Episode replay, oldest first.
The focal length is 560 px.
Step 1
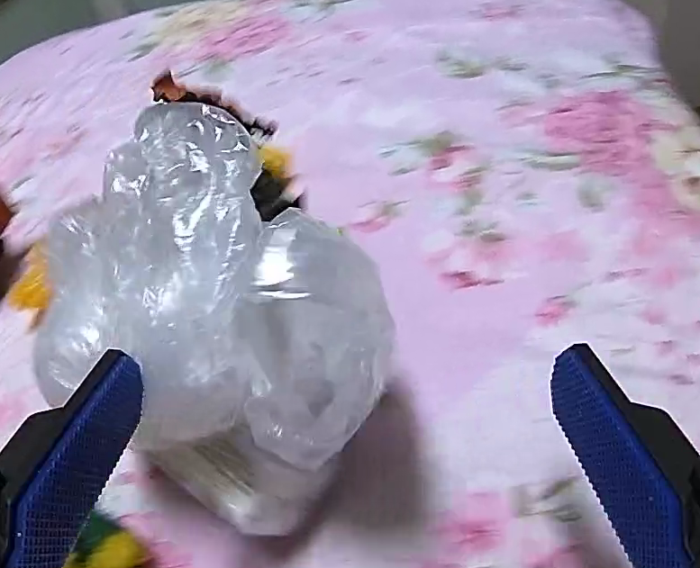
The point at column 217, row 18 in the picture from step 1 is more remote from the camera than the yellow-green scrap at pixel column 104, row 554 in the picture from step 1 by 31 cm.
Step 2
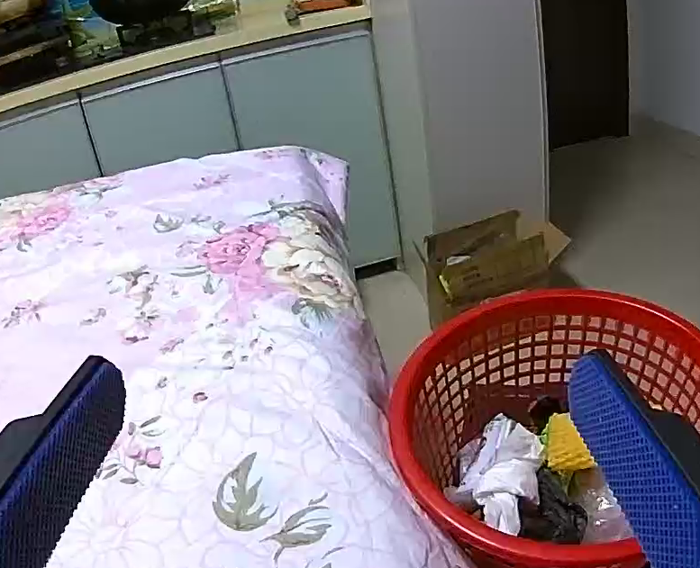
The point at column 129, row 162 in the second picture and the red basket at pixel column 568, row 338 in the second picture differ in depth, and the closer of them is the red basket at pixel column 568, row 338 in the second picture.
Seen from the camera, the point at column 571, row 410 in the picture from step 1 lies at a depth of 10 cm.
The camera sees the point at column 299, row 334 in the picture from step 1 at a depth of 12 cm.
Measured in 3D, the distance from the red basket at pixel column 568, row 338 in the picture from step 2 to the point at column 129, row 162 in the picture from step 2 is 120 cm.
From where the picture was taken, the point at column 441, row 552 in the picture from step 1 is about 15 cm away.
